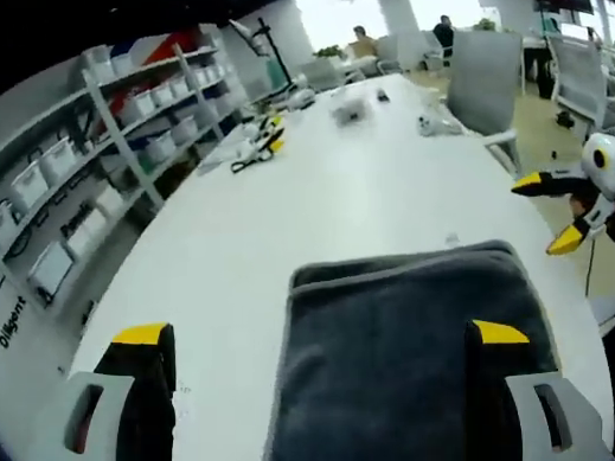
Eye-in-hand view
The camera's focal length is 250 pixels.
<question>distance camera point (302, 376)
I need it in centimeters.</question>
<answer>Around 27.1 centimeters.</answer>
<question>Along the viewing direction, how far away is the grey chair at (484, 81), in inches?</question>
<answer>Roughly 25.3 inches.</answer>
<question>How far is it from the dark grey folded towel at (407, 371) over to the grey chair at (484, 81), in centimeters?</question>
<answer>approx 98.7 centimeters</answer>
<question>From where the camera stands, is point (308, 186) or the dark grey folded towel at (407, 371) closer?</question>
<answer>The dark grey folded towel at (407, 371) is closer to the camera.</answer>
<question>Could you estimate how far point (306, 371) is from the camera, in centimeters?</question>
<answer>Depth: 27.5 centimeters.</answer>
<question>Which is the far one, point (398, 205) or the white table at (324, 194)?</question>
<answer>My answer is the white table at (324, 194).</answer>
